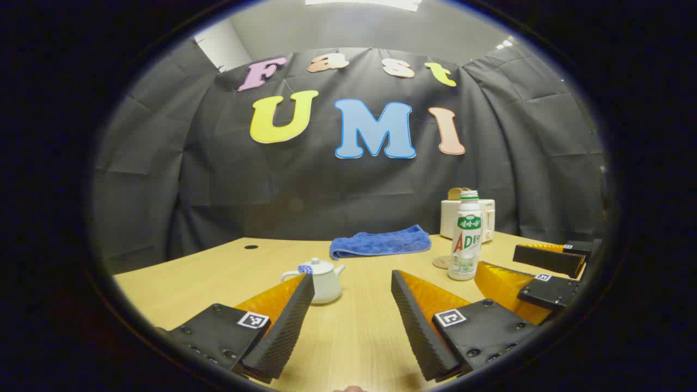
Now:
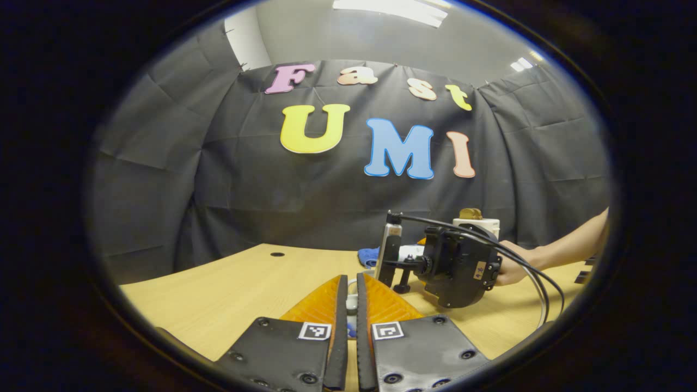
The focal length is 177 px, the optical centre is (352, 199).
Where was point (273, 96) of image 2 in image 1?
[245, 92]
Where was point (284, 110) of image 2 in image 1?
[254, 103]
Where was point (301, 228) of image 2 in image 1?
[277, 219]
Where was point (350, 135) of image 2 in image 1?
[319, 119]
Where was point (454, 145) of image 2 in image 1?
[438, 121]
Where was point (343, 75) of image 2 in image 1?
[314, 63]
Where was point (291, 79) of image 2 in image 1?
[262, 74]
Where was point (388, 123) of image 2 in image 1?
[359, 103]
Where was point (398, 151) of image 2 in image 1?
[372, 130]
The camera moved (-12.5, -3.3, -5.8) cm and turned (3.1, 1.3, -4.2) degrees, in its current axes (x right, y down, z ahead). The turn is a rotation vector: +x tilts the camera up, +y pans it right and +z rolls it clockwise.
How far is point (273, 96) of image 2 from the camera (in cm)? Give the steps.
Same point in image 1: (245, 92)
Lens distortion: too large to triangulate
Depth by eye ≈ 75.6 cm
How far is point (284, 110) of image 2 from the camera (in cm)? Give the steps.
Same point in image 1: (254, 103)
Lens distortion: too large to triangulate
Depth by eye ≈ 75.3 cm
